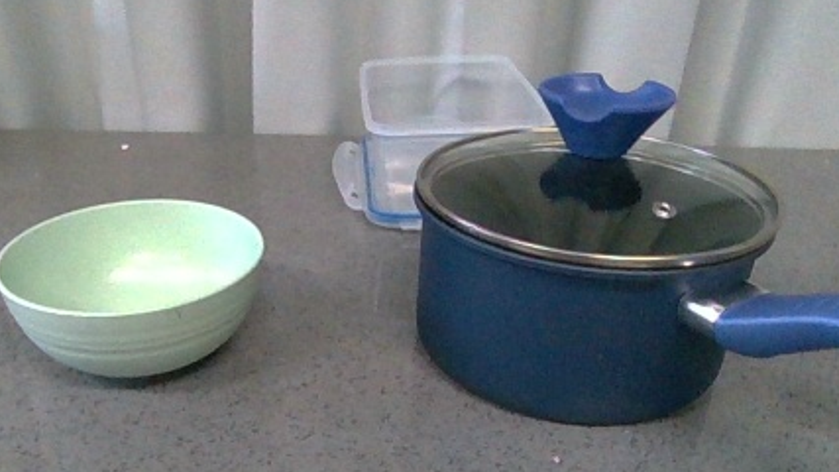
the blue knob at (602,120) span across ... 0.05 m.
